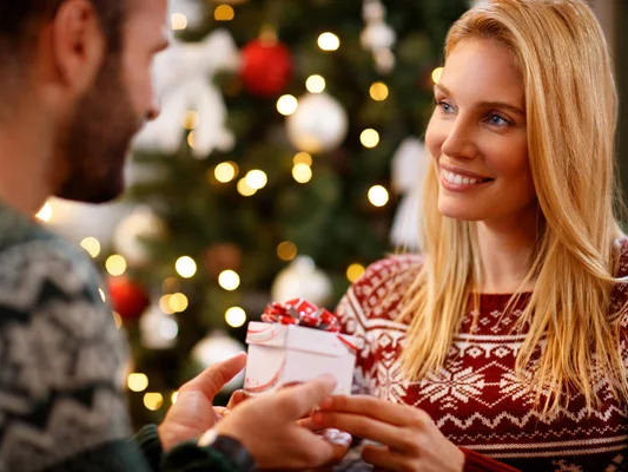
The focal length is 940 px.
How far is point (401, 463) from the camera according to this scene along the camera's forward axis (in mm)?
1476

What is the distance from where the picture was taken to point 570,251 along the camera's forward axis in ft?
5.96

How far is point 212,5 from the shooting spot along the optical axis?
391cm

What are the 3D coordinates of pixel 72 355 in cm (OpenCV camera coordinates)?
(-24, 12, 92)

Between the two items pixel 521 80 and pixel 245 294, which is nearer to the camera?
pixel 521 80

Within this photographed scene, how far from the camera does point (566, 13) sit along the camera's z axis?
5.91 ft

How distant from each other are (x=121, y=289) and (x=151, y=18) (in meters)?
2.94

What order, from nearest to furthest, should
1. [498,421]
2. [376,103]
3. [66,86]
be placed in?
1. [66,86]
2. [498,421]
3. [376,103]

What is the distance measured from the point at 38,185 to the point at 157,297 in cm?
319

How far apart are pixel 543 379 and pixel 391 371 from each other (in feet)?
1.04

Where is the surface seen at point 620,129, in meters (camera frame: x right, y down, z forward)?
(1.52, -0.53, 4.68)

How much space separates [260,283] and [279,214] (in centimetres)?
32

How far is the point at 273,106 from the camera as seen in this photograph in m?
3.97

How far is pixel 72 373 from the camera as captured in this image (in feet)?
3.01

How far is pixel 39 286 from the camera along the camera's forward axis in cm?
91

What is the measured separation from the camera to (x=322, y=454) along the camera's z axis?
130cm

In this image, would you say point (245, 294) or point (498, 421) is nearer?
point (498, 421)

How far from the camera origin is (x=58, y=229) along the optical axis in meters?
3.96

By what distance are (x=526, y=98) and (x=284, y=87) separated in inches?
84.2

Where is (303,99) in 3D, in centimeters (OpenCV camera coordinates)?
(-4, -54, 372)

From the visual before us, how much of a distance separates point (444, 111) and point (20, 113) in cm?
104

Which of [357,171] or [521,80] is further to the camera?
[357,171]

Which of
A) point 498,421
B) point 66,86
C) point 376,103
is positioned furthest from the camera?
point 376,103
